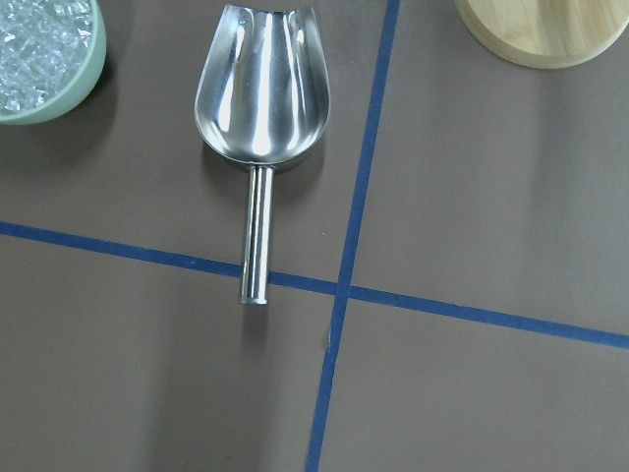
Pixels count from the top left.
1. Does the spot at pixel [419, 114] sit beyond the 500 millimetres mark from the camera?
no
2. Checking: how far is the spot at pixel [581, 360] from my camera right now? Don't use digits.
three hundred forty-six millimetres
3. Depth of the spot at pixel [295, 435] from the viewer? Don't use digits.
three hundred forty-two millimetres
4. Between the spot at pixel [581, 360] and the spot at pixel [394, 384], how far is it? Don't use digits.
one hundred forty-four millimetres
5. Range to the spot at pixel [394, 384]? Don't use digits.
three hundred forty-five millimetres
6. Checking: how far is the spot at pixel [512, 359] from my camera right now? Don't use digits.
three hundred forty-seven millimetres
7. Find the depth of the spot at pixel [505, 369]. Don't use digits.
three hundred forty-six millimetres
